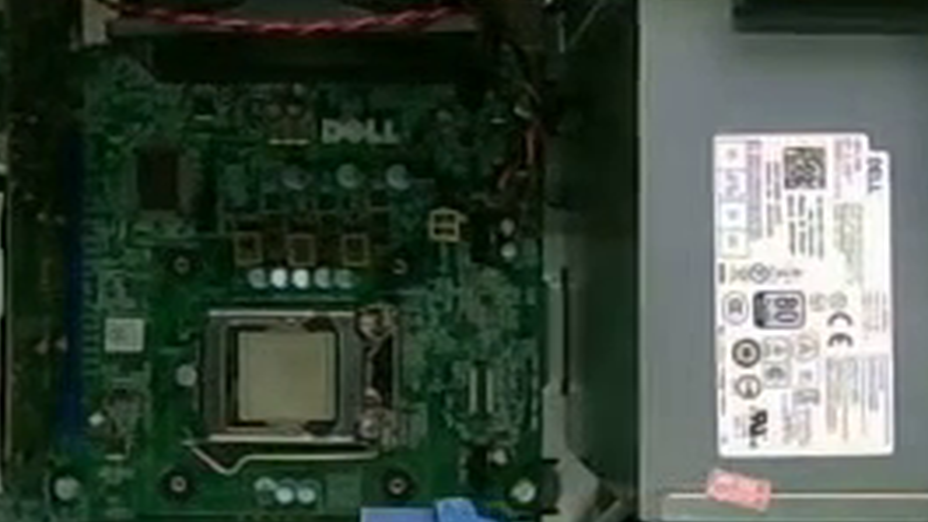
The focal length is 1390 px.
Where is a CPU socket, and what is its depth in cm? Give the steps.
Position in the image: (288, 380)
Opposite edges: (201, 378), (397, 378)
Span in the image = 397 − 201 = 196 px
True span ≈ 6.6 cm
Distance = focal length × true span / span in the image = 1390 × 6.6 / 196 = 46.8 cm
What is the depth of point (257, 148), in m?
0.475
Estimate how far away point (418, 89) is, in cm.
47.4
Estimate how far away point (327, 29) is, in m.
0.328
